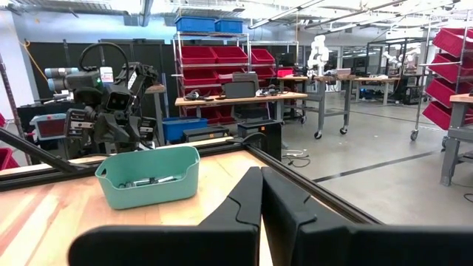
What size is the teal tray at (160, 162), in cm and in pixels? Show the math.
Physical size ≈ 18.5 cm
Edge pixels: (101, 184), (198, 168)
Size in the image = sqrt((198 - 101)^2 + (184 - 168)^2) = 98 px
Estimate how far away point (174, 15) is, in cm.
474.0
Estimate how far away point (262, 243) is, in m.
0.368
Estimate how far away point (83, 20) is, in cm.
434.8
